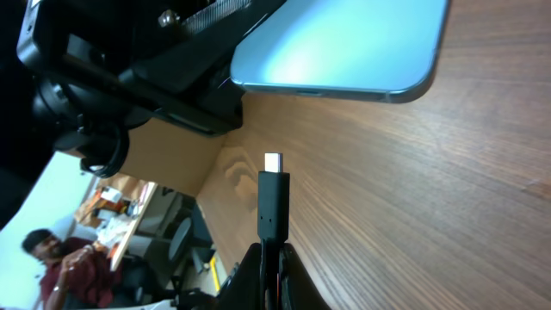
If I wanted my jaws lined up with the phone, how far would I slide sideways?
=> Right 2.0 centimetres.
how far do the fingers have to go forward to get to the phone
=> Around 1.9 centimetres.
